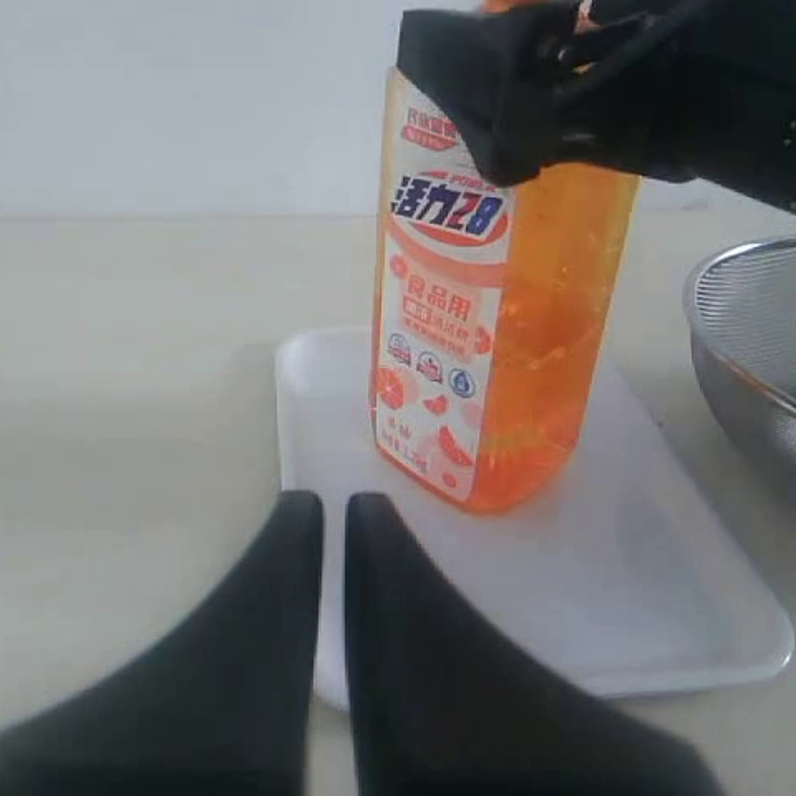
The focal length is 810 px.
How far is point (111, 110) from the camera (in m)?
0.614
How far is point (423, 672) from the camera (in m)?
0.069
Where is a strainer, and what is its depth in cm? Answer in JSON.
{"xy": [757, 299], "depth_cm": 45.2}
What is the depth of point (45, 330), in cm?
52.1
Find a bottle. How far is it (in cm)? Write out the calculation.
Position in the image: (495, 277)
Opposite edges: (375, 277), (602, 329)
Size in the image = sqrt((602 - 375)^2 + (329 - 277)^2) = 233 px
Real size ≈ 9.8 cm
Distance from the camera = focal length * real size / size in the image = 810 * 9.8 / 233 = 34.1 cm
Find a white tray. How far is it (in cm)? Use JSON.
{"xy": [617, 579], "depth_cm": 35.2}
